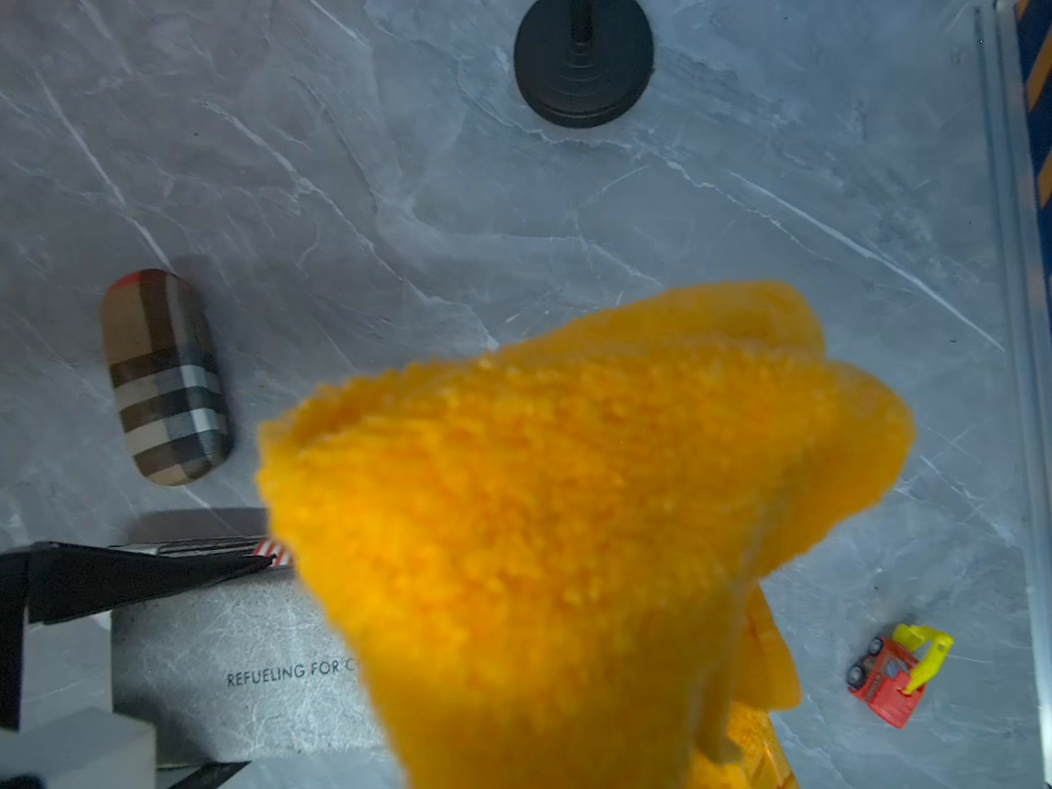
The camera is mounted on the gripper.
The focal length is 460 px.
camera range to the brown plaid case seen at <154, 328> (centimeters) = 35
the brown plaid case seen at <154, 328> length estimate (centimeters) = 16
